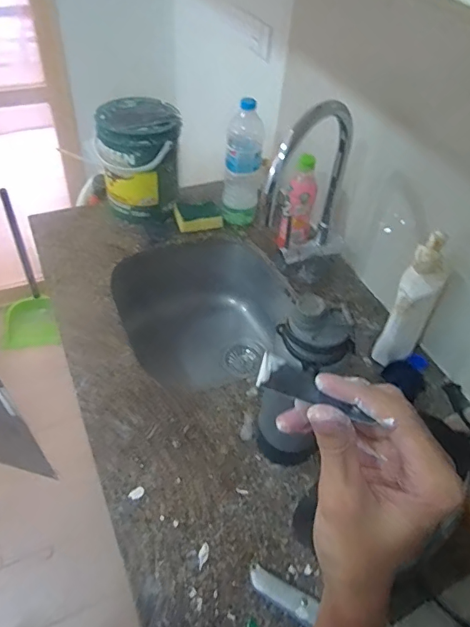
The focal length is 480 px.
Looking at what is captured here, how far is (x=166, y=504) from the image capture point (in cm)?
64.7

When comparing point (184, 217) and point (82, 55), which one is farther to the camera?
point (82, 55)

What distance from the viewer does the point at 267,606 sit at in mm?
572

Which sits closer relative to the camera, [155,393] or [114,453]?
[114,453]

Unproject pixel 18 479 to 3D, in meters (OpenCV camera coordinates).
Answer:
(-0.676, 0.518, 1.484)

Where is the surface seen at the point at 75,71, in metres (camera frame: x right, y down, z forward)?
(-0.504, -0.765, 1.505)

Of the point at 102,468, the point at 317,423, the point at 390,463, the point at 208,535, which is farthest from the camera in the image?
the point at 102,468

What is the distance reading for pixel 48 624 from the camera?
129.0 cm

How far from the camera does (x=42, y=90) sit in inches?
60.76

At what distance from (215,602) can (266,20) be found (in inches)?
44.13

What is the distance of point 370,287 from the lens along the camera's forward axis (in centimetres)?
98.2

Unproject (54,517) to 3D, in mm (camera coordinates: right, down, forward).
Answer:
(-550, 621, 1446)

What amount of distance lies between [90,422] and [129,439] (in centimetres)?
7.2

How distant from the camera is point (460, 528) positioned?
2.028 feet

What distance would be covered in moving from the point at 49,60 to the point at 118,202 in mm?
764

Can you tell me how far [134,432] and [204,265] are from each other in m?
0.536

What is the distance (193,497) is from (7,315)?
164.8 centimetres

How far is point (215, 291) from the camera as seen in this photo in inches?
45.84

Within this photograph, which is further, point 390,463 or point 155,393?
point 155,393

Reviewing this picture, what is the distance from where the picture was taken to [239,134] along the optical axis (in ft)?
3.160

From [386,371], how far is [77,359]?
52.6 cm

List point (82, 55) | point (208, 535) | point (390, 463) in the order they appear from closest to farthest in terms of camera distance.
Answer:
point (390, 463), point (208, 535), point (82, 55)

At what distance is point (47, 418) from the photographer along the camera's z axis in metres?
1.684
